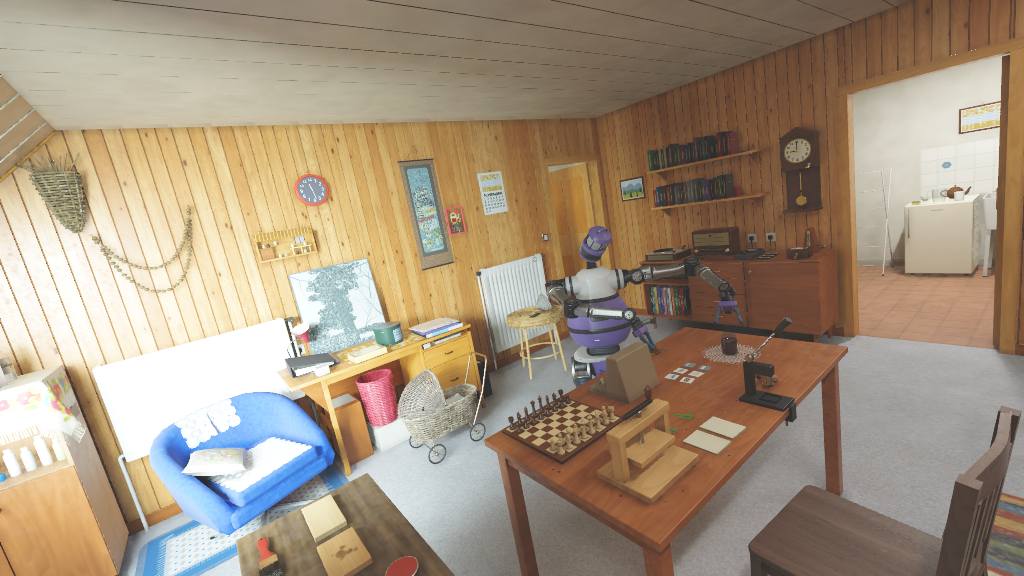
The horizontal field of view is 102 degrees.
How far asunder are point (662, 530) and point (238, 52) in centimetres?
253.8

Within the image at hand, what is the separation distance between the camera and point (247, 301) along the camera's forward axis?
309.9 centimetres

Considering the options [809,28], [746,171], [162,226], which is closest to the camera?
[162,226]

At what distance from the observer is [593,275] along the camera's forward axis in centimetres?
257.8

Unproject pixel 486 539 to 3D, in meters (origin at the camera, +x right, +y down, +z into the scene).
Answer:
(-0.132, 1.297, 2.170)

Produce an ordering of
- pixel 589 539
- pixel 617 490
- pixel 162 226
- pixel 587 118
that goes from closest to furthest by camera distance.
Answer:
pixel 617 490 < pixel 589 539 < pixel 162 226 < pixel 587 118

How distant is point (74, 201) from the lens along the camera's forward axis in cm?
247.4

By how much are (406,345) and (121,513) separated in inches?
81.17

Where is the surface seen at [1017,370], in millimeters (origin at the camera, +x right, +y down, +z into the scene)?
(3355, 548, 2793)

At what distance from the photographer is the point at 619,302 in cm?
261.2

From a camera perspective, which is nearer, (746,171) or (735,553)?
(735,553)

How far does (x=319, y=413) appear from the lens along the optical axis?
3300 mm

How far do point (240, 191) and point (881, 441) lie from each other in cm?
438.3

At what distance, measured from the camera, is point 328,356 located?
10.242 ft

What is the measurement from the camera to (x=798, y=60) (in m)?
3.532

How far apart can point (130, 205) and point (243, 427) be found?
1602mm

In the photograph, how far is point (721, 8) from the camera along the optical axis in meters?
2.482

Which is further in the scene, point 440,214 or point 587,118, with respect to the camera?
point 587,118

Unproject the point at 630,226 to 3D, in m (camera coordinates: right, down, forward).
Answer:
(1.482, -0.769, 5.262)

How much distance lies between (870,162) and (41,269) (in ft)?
27.024

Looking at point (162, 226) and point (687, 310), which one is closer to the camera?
point (162, 226)

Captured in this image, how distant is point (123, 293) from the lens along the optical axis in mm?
2689

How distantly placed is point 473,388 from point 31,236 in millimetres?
2832
